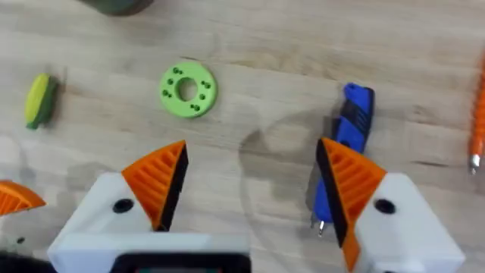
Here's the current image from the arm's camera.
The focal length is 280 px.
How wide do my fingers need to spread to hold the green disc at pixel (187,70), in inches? 3.5 inches
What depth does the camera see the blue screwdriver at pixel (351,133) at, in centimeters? 38.8 centimeters
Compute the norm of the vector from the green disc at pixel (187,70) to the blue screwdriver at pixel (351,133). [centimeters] 26.1 centimeters
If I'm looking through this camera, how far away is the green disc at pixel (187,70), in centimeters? 43.2 centimeters
